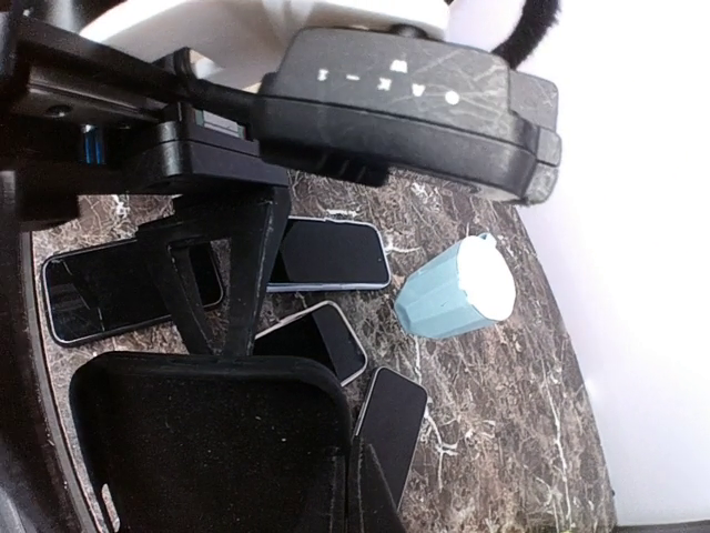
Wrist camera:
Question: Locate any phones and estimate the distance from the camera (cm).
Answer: (327, 253), 37.7 centimeters

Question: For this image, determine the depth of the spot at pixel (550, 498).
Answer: 42.7 centimeters.

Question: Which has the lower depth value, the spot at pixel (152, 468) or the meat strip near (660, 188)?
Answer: I'd need a view that shows the meat strip, and this one doesn't.

